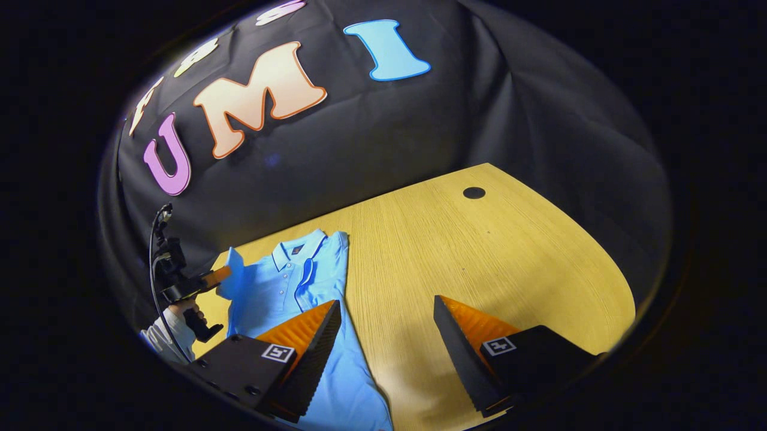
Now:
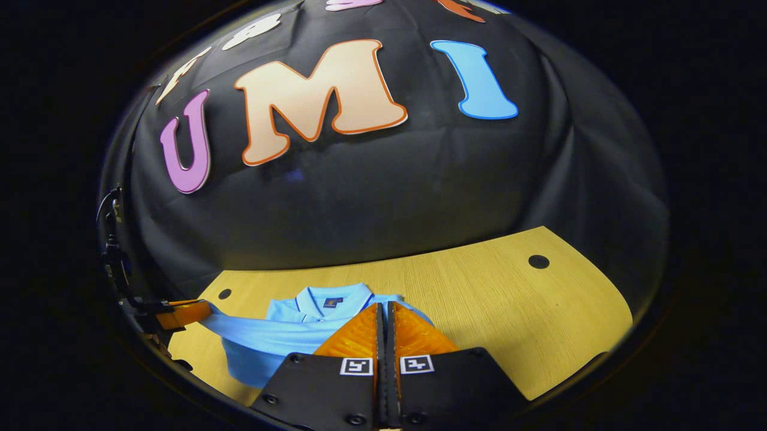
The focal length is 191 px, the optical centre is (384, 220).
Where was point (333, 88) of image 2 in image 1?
[266, 88]
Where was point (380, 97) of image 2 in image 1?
[303, 85]
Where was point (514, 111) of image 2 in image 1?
[426, 67]
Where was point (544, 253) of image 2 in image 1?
[481, 185]
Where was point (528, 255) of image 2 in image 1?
[464, 187]
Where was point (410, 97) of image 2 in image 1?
[327, 79]
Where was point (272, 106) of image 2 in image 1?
[225, 112]
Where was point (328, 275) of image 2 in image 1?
[296, 230]
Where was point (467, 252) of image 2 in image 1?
[406, 193]
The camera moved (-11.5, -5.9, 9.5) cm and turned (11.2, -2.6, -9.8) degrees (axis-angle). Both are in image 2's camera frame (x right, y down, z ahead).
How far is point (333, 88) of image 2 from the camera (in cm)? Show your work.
Match in image 1: (266, 88)
Lens distortion: too large to triangulate
Depth by eye ≈ 28.1 cm
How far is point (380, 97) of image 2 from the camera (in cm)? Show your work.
Match in image 1: (303, 85)
Lens distortion: too large to triangulate
Depth by eye ≈ 30.6 cm
